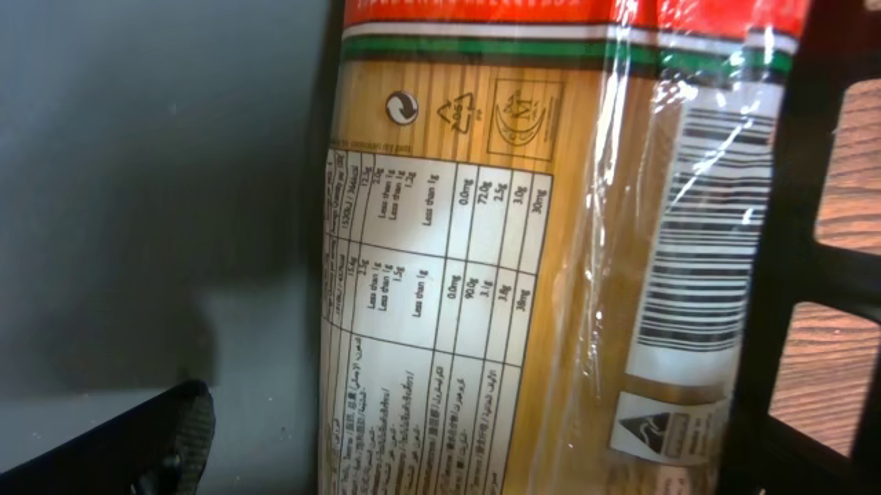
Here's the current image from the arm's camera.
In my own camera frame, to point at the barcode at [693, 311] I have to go up.
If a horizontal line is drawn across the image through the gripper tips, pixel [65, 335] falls above it.
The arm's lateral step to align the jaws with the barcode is 0.038 metres right.
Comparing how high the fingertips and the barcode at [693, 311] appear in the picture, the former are lower.
